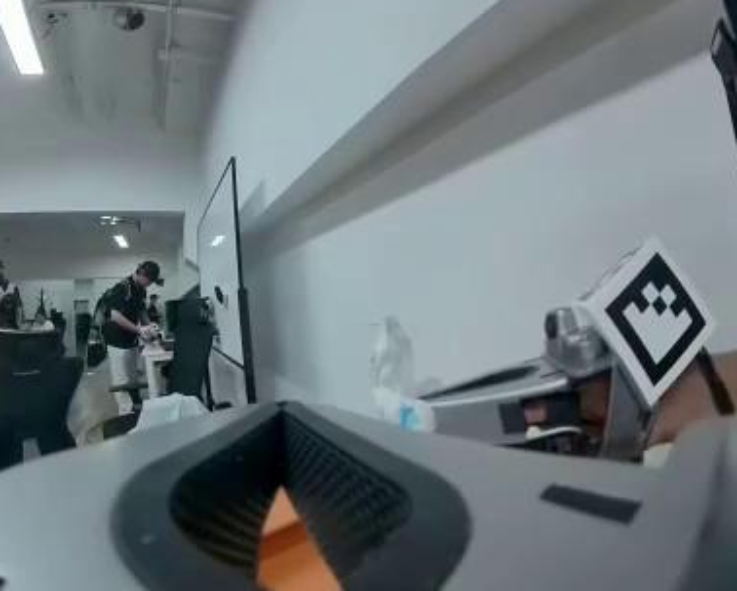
Check whether the point at (96,41) lies at a greater depth than the point at (96,61). Yes or no? no
Between the point at (170,143) and the point at (252,272), what's closest to the camera? the point at (252,272)
Which one is less deep in the scene, the point at (349,112) or the point at (156,94)? the point at (349,112)
